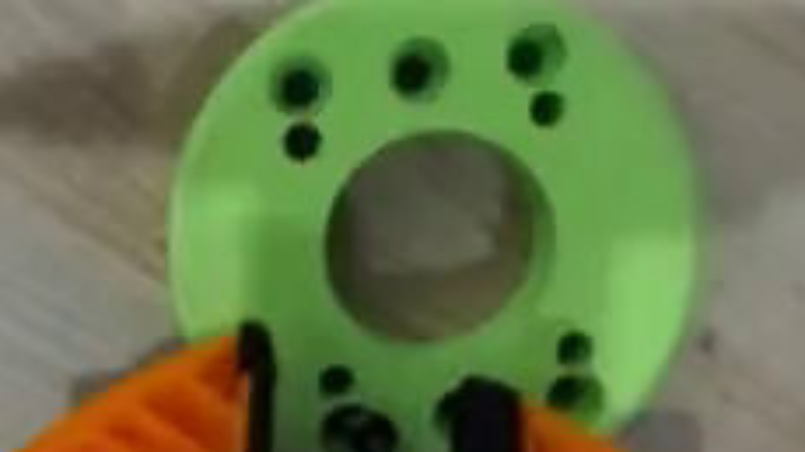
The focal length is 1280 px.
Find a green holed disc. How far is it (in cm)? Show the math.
Pixel: (421, 54)
Edge pixels: (178, 323), (681, 128)
Apparent size = sqrt((681 - 178)^2 + (323 - 128)^2) = 539 px
Actual size: about 8.4 cm
Distance = focal length * actual size / apparent size = 1280 * 8.4 / 539 = 19.9 cm
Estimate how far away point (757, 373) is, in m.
0.23
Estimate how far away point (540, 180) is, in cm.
19.9
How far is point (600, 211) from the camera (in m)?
0.20
